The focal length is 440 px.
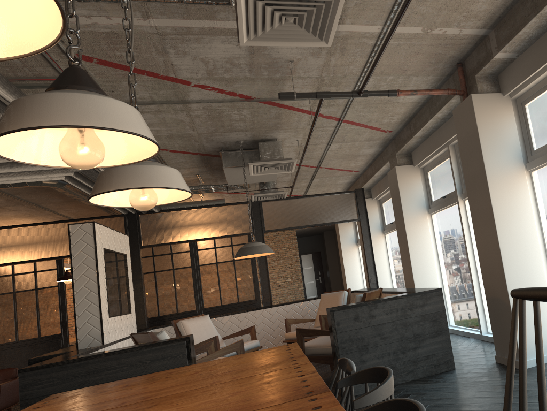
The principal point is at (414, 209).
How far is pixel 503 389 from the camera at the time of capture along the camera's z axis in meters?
3.59

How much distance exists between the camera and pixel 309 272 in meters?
15.3

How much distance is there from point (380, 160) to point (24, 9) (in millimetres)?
7239

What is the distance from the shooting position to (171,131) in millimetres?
5202

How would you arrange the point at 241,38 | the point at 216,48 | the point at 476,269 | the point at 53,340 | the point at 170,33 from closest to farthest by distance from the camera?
1. the point at 241,38
2. the point at 170,33
3. the point at 216,48
4. the point at 476,269
5. the point at 53,340

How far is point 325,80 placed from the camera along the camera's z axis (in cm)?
455

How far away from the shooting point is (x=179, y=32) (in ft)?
10.9

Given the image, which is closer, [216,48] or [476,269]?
[216,48]

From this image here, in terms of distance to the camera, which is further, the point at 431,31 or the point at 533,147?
the point at 533,147

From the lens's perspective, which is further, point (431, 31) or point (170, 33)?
point (431, 31)

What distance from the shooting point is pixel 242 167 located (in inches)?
250

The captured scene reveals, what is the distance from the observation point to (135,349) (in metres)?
3.65

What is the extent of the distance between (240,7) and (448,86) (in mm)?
2906

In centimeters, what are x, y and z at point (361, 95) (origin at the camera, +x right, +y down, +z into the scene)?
(-50, -107, 418)

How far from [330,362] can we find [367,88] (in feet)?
9.82

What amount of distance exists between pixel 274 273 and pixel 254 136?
7506 mm

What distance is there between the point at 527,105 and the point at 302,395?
151 inches

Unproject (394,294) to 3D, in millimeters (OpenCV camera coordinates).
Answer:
(-240, 1025, 5430)

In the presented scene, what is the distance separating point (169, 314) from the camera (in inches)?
328

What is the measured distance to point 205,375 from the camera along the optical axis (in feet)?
6.42

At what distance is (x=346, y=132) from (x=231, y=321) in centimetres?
351

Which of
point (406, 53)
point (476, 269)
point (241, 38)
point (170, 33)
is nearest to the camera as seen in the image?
point (241, 38)

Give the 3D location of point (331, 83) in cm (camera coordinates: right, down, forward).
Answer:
(-87, -132, 463)
